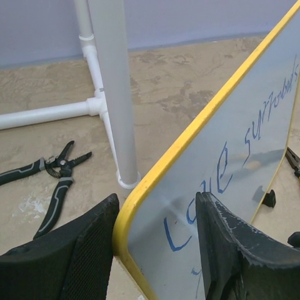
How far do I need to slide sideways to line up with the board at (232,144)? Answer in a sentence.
The lateral offset of the board at (232,144) from the gripper fingertips is 5.5 cm to the right.

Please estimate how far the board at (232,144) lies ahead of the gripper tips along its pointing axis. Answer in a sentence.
The forward distance from the fingertips along the gripper's pointing direction to the board at (232,144) is 7.2 cm.

